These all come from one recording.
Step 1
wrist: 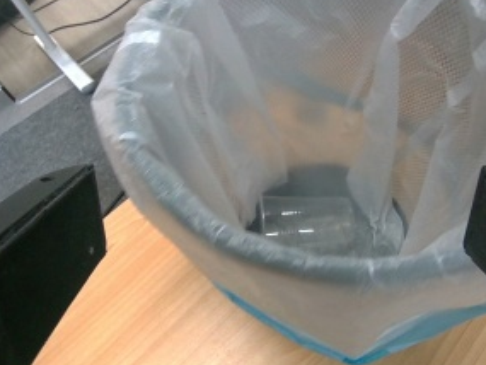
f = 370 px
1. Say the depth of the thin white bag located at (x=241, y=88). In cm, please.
Approximately 30 cm.
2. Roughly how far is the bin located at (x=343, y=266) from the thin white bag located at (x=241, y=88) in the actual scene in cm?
Approximately 20 cm.
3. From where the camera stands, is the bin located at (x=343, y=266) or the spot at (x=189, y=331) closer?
The bin located at (x=343, y=266).
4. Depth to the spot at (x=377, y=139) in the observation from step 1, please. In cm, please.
Approximately 33 cm.
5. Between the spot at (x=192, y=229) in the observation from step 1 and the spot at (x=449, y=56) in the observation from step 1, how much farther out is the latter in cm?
Approximately 10 cm.
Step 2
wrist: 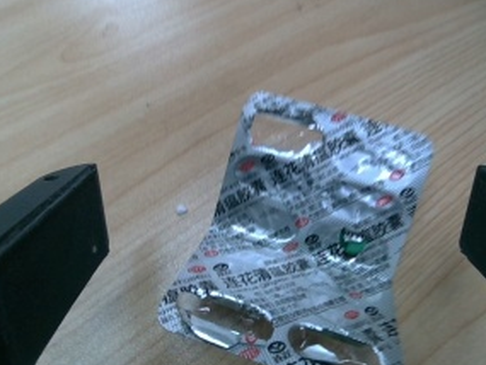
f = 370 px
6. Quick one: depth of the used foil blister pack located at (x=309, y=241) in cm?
Approximately 11 cm.
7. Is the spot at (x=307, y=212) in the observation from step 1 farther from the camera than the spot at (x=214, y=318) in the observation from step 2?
Yes.
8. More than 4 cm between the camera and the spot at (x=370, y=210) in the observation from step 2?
Yes.
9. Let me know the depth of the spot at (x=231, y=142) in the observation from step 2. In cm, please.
Approximately 14 cm.
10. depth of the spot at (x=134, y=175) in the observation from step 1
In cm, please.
Approximately 17 cm.
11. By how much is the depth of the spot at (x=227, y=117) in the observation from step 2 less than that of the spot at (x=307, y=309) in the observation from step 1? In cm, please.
2 cm.
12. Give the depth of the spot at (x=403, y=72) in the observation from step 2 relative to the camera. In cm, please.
Approximately 15 cm.
